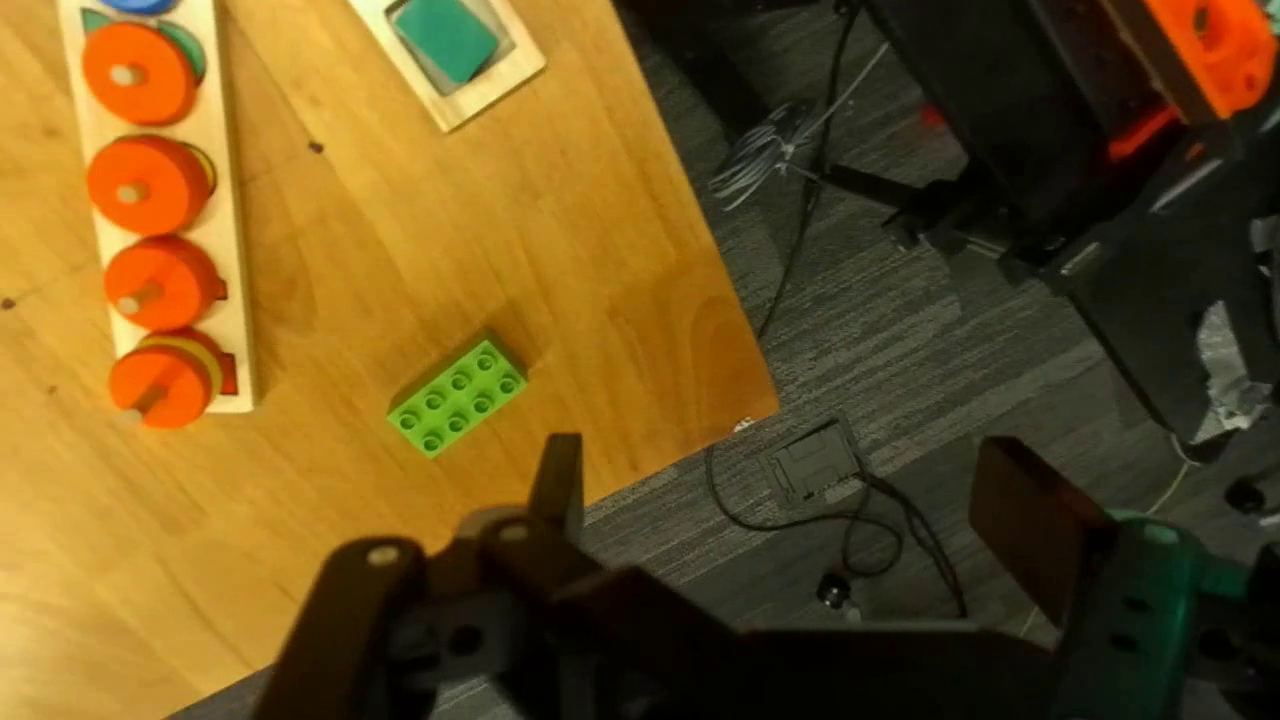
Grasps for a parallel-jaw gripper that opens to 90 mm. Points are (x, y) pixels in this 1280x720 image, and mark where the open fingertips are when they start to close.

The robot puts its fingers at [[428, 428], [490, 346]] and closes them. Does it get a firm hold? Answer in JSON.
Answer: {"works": false, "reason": "too_narrow"}

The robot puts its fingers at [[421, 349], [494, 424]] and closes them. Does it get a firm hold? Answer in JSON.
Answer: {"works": true}

